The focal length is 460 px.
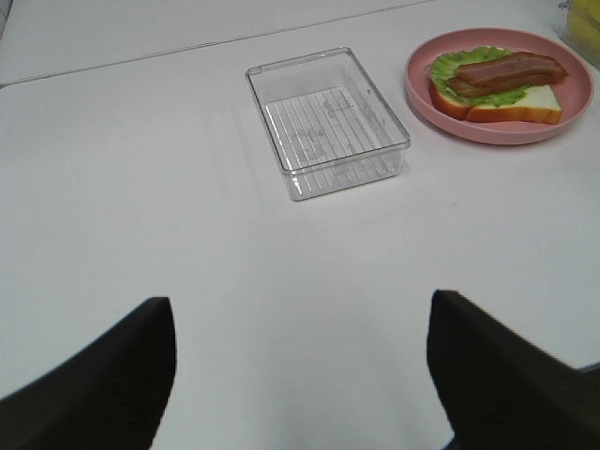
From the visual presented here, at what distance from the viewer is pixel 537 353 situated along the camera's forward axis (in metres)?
0.087

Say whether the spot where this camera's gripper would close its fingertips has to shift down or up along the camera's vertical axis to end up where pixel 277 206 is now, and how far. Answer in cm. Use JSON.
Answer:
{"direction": "up", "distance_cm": 2.9}

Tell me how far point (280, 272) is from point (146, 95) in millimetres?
339

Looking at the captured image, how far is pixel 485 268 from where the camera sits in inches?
16.24

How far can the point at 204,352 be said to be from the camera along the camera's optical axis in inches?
14.85

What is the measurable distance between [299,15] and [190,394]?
586 millimetres

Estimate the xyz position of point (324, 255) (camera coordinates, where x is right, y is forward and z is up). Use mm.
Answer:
(25, 432, -48)

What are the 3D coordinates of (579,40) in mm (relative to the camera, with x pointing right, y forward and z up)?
(369, 612, 215)

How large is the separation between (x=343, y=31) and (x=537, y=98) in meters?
0.298

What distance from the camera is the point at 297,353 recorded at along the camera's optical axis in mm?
371

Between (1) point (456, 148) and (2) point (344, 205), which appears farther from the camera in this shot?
(1) point (456, 148)

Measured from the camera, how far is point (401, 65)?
62.7cm

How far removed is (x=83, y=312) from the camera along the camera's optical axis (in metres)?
0.408

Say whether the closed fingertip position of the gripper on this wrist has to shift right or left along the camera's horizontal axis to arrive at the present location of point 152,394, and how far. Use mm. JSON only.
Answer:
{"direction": "left", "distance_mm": 32}

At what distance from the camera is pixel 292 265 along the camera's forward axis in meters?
0.427

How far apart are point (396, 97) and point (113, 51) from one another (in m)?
0.424

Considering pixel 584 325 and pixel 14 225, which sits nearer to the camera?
pixel 584 325

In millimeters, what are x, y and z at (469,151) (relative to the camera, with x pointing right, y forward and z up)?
(187, 510, 58)

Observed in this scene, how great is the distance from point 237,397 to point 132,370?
0.927ft

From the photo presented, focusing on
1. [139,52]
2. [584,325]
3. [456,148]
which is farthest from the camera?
[139,52]

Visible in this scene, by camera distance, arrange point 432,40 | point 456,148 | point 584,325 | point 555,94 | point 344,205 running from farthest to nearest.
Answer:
point 432,40
point 555,94
point 456,148
point 344,205
point 584,325

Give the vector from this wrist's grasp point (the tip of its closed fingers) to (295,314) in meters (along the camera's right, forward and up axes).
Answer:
(-0.002, 0.273, -0.062)

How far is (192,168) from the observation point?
20.50 inches

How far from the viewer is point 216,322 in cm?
39.3

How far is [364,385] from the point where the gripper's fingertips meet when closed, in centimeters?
25.8

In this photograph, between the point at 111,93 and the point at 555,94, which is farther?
the point at 111,93

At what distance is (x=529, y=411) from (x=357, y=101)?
0.529m
